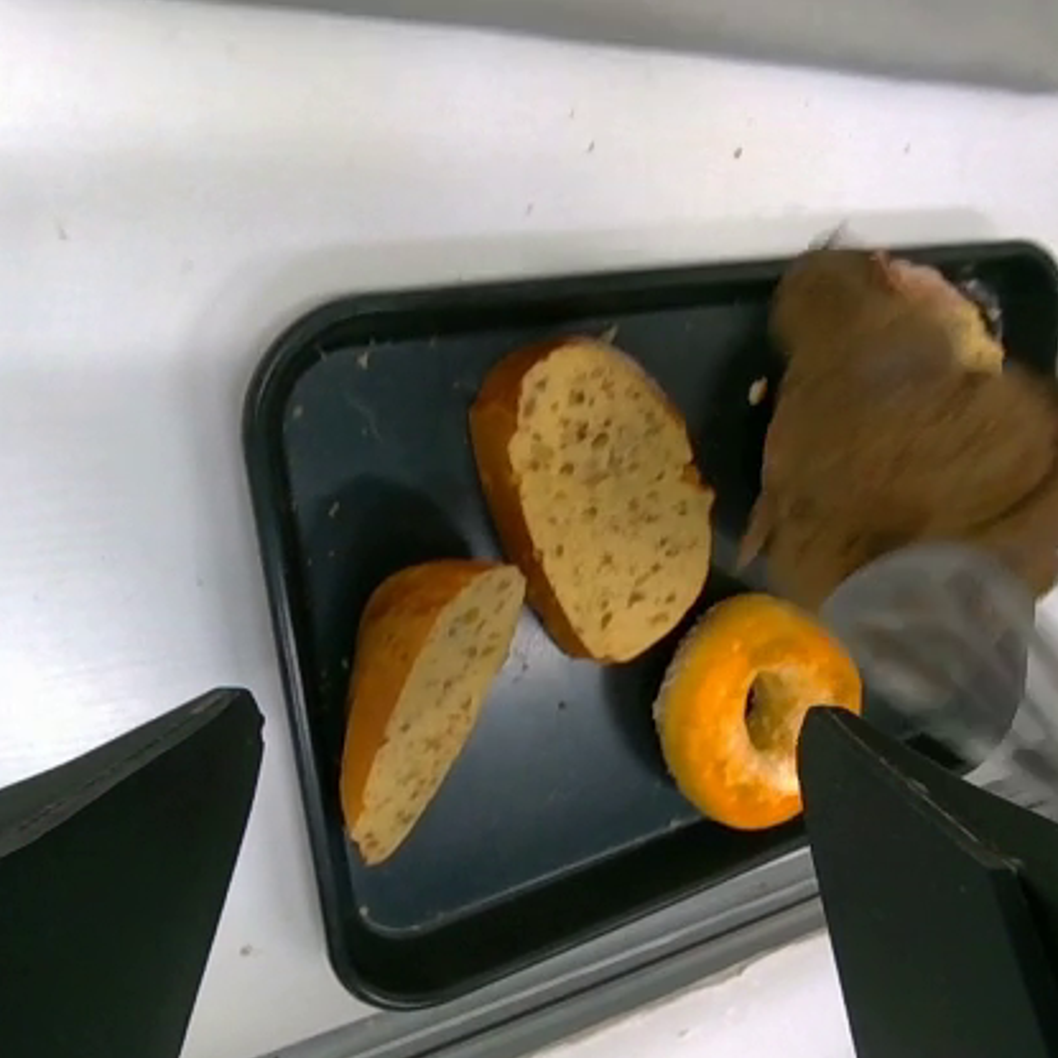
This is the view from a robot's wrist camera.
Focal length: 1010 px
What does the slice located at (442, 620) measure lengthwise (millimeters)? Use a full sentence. The longest measurement of the slice located at (442, 620) is around 88 millimeters.
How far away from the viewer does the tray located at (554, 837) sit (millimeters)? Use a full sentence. The estimated depth of the tray located at (554, 837) from the camera is 385 millimeters.
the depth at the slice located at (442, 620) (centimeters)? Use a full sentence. Looking through the camera, the slice located at (442, 620) is about 28.0 centimeters away.
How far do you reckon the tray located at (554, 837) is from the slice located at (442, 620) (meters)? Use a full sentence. A string stretched from the tray located at (554, 837) to the slice located at (442, 620) would measure 0.138 meters.
